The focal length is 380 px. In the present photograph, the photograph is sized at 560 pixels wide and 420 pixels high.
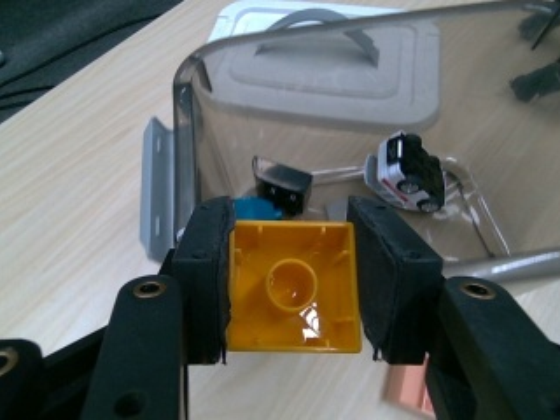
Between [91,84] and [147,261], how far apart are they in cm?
22.5

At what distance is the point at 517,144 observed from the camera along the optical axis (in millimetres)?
342

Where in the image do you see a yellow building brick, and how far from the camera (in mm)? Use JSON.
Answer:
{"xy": [293, 287], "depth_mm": 96}

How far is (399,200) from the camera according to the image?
0.291 m

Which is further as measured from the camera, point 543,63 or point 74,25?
point 74,25

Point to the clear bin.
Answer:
(188,105)

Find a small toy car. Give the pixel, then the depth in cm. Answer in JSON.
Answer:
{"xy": [408, 172], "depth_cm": 26.4}

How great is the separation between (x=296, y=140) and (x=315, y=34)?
13.3 cm

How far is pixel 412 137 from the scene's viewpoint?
0.278 metres

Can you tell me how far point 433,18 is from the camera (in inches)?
8.97

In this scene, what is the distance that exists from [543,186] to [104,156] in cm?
38.1

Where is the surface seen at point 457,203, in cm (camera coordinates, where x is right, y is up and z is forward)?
(14.2, 0.5, 31.3)

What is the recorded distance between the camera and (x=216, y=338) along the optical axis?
0.078 metres

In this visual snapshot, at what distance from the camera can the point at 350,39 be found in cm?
23.1

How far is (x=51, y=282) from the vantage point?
28.5cm

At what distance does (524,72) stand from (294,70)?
167mm

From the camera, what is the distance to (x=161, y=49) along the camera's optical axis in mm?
418

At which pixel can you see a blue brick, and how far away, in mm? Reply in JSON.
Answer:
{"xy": [254, 209], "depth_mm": 275}

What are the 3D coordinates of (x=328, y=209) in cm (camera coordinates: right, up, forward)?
(3.8, 0.1, 31.0)

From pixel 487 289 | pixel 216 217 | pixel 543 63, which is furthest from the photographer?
pixel 543 63

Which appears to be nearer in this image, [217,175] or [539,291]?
[217,175]
